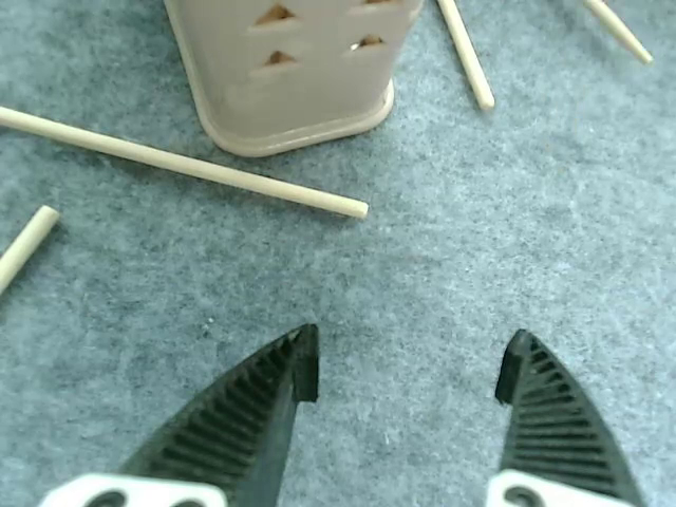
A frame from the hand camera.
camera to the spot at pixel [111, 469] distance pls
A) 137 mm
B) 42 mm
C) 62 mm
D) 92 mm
A
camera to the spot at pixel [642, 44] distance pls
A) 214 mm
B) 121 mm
A
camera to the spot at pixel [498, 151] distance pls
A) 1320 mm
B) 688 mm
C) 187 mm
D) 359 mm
C
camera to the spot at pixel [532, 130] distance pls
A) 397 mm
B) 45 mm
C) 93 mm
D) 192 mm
D
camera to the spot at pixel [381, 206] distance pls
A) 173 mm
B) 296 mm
A
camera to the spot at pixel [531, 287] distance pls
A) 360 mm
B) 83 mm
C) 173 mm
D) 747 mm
C
